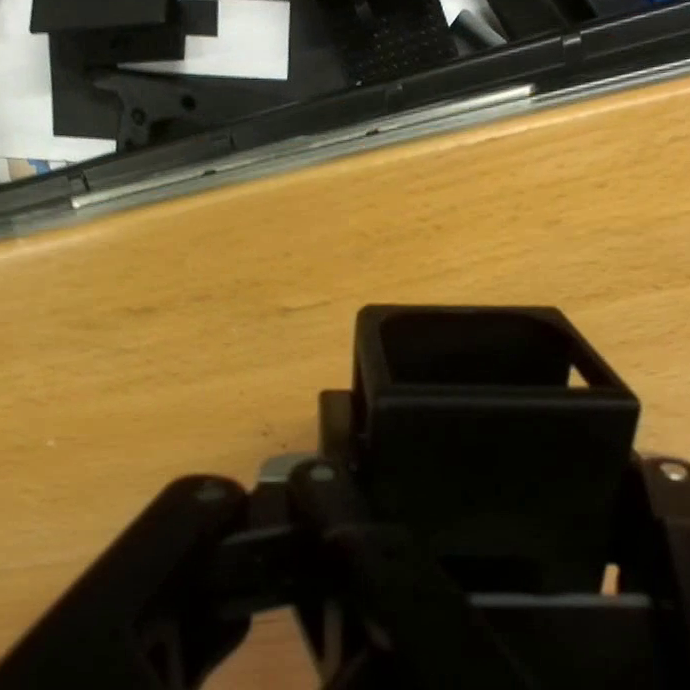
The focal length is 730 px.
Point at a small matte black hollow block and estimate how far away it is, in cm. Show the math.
Position in the image: (114, 11)
Endpoints: (30, 27), (180, 12)
Span in the image = sqrt((180 - 30)**2 + (27 - 12)**2) = 151 px
Actual span ~ 8.1 cm
Distance = focal length * actual span / span in the image = 730 * 8.1 / 151 = 39.2 cm
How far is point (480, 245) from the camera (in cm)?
21.8
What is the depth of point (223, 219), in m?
0.224
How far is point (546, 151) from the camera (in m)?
0.208
